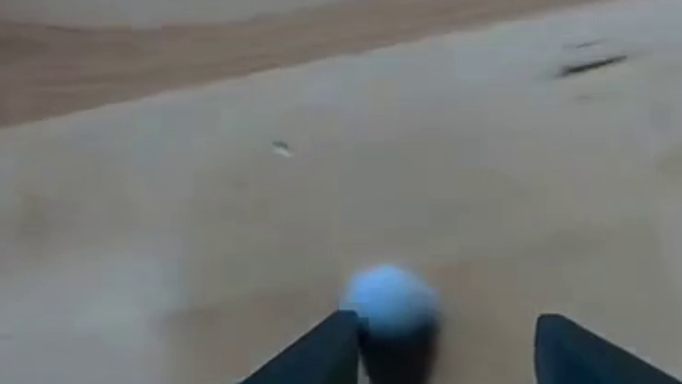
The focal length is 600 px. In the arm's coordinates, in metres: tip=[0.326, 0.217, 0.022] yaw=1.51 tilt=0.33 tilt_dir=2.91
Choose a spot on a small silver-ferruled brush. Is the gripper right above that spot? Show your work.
Small silver-ferruled brush: pixel (391, 299)
Going straight down, the gripper lands at: (453, 340)
Offset right in the picture ≈ -0.013 m
Offset up in the picture ≈ 0.008 m
Picture right, in the arm's axes = (cos(yaw), sin(yaw)) = (cos(1.51), sin(1.51)) = (0.061, 0.998)
Picture up, in the arm's axes = (-sin(yaw), cos(yaw)) = (-0.998, 0.061)
Move = offset right * picture right + offset up * picture up = -0.013 * (0.061, 0.998) + 0.008 * (-0.998, 0.061) = (-0.009, -0.012) m
Goal = tip + move = (0.326, 0.217) + (-0.009, -0.012) = (0.317, 0.205) m
Length of the move = sqrt((-0.009)^2 + (-0.012)^2) = 0.015 m
Lined up (within 0.02 m)? 0.015 < 0.02, so yes
